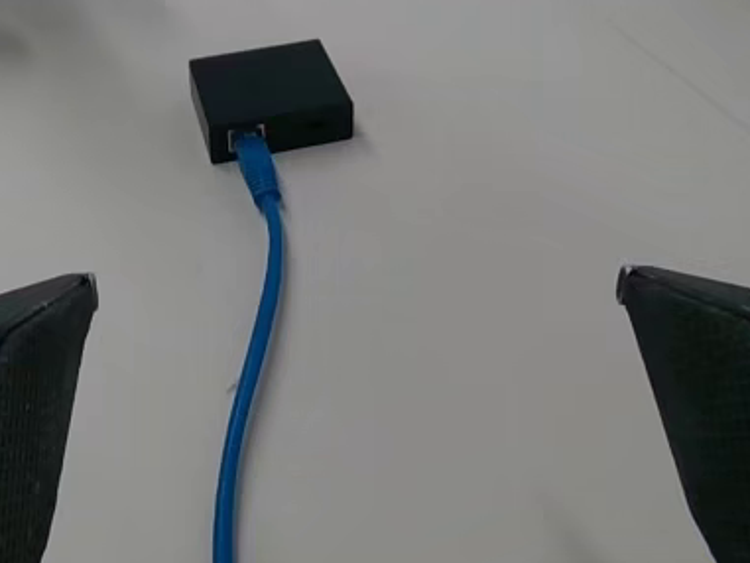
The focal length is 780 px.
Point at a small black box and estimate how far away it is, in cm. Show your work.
Pixel: (284, 93)
Edges: (197, 113), (343, 86)
Span in pixels = √((343 - 197)² + (113 - 86)²) = 148 px
Real span ≈ 5.5 cm
Depth = focal length × real span / span in pixels = 780 × 5.5 / 148 = 29.0 cm
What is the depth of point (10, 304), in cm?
8.7
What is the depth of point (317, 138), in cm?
29.3
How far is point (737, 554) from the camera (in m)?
0.077
